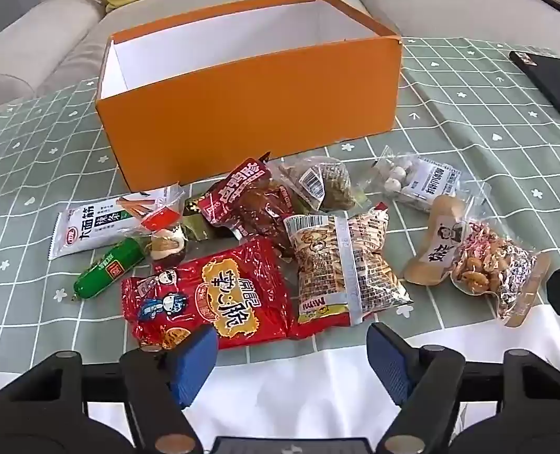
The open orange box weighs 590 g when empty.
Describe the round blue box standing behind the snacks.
The box behind the snacks is rectangular and orange, not round and blue.
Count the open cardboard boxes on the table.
One
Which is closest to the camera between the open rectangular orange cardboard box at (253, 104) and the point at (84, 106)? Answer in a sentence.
The open rectangular orange cardboard box at (253, 104) is nearer the lens.
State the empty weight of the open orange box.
590 g
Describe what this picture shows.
An assortment of packaged snacks lies on a green checked tablecloth in front of an open orange box, with black gripper parts along the bottom edge.
